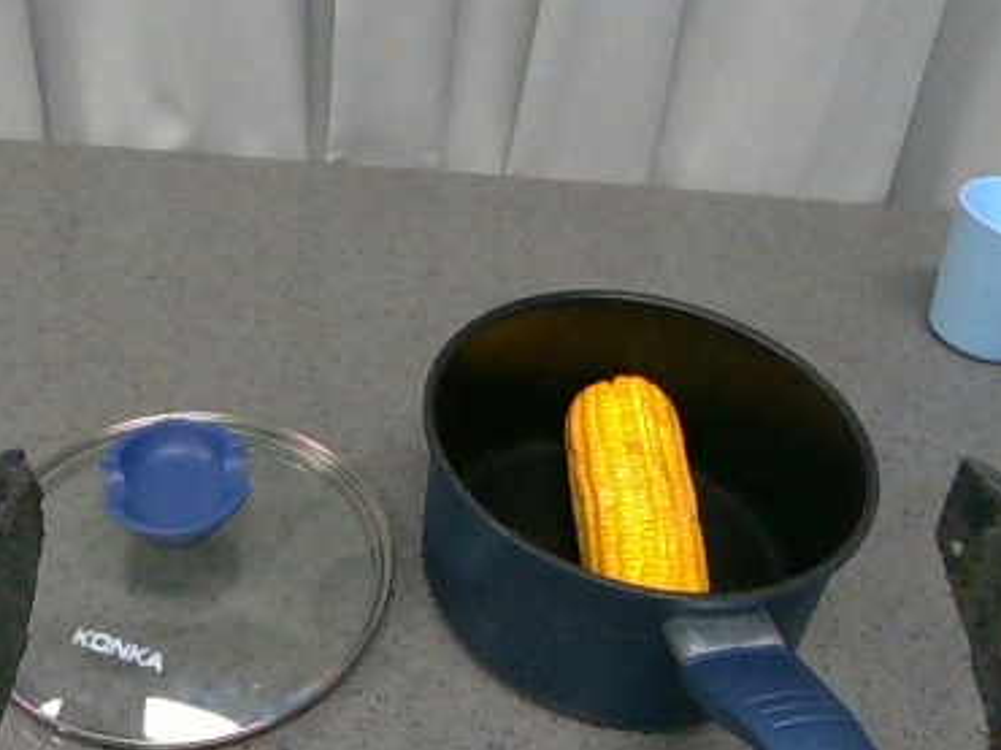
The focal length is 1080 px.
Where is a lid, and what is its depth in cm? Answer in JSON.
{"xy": [212, 586], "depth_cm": 43.1}
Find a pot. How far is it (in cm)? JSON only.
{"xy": [610, 653], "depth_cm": 36.0}
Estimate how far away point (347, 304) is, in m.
0.60
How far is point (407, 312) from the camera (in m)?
0.60
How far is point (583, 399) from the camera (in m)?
0.45
